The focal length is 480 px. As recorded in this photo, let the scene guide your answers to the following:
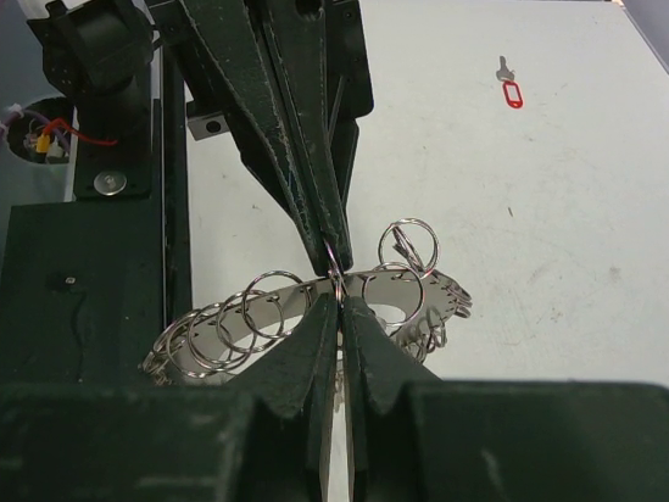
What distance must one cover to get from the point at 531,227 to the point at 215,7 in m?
0.466

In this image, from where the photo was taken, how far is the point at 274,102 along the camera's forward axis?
14.4cm

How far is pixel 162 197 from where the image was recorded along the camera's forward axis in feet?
1.580

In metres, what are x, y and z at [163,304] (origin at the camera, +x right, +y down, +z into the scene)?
(-0.151, 0.047, 0.431)

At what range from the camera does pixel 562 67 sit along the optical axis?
672 millimetres

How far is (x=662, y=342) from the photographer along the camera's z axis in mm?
474

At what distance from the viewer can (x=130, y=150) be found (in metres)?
0.494

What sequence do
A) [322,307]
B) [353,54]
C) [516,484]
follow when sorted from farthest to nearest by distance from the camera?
[353,54] > [322,307] > [516,484]

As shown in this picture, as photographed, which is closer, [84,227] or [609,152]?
[84,227]

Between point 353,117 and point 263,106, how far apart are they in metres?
0.063

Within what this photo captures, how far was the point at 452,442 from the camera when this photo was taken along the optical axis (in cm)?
3.1

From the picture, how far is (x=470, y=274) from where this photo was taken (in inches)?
19.10

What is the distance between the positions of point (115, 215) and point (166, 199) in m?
0.050

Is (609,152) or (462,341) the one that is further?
(609,152)

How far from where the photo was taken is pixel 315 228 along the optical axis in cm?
14.9

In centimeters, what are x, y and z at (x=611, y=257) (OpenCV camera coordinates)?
(30.6, 0.7, 51.9)

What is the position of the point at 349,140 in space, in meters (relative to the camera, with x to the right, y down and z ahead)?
(0.006, -0.043, 0.188)

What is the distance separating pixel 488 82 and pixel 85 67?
482 millimetres

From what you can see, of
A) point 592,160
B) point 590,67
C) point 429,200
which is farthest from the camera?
point 590,67

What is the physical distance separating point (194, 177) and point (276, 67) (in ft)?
1.248

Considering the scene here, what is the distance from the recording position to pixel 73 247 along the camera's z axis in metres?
0.441

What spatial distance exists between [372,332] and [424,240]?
1.309 feet
